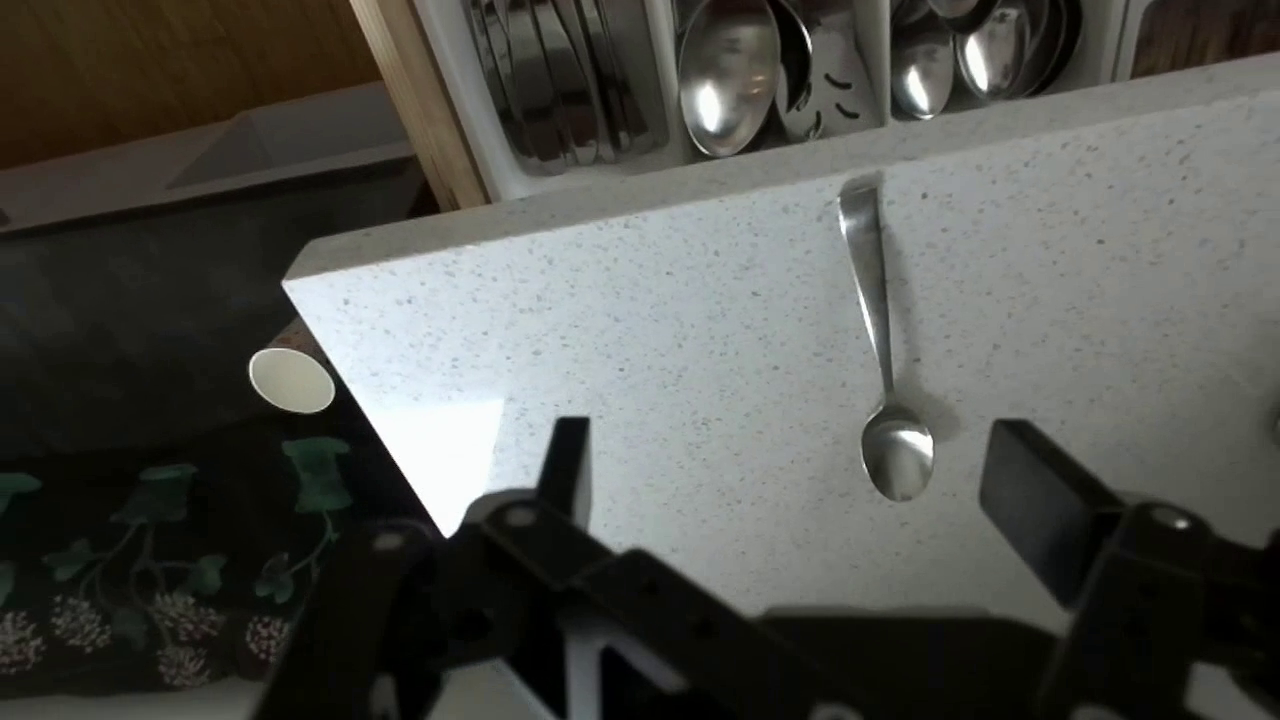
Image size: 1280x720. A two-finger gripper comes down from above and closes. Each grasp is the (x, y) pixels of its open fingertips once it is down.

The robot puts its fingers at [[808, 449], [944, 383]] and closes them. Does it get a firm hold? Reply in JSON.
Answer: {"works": false, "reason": "slips"}

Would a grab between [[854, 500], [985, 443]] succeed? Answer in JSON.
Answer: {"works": false, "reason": "slips"}

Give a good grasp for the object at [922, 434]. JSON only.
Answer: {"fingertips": [[842, 450], [945, 446]]}

